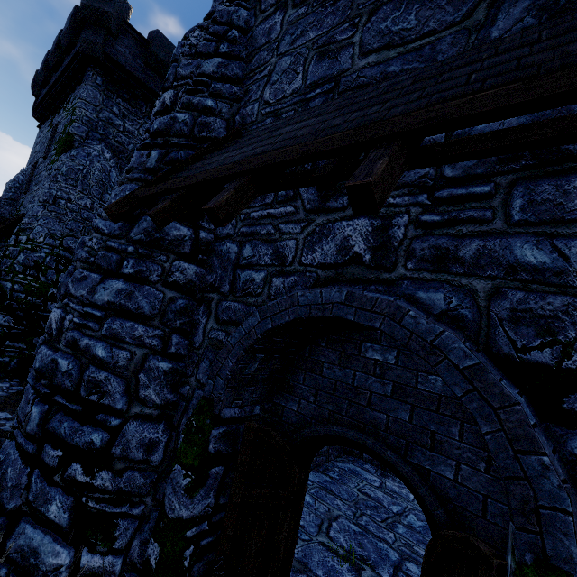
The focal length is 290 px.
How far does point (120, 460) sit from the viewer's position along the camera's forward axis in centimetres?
363

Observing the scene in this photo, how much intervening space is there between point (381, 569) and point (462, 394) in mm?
5524

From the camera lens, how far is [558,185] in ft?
6.60

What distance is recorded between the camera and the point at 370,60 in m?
3.30

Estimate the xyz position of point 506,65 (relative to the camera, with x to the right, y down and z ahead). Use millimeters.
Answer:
(1349, -1382, 1787)

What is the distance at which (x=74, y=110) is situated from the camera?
13.3 m

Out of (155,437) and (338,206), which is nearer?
(338,206)

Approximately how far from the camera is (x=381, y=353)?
136 inches

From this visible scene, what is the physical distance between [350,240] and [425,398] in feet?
6.11

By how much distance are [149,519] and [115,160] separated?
1568cm

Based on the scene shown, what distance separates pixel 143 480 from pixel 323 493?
5405mm

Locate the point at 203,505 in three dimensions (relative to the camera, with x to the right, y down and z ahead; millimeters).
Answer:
(-1002, 2551, 3395)

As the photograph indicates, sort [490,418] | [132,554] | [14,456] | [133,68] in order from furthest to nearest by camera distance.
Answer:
[133,68] > [14,456] > [132,554] > [490,418]

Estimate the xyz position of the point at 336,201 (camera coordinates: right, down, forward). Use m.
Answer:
(0.52, -0.94, 3.13)

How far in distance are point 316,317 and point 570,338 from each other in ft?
5.99

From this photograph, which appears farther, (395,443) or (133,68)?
(133,68)

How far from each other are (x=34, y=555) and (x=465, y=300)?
5.35m

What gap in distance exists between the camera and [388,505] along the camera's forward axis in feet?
24.5

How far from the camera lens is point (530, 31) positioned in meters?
2.15

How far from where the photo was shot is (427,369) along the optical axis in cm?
313

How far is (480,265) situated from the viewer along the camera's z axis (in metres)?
2.18

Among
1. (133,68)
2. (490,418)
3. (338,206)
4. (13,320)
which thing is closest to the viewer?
(490,418)
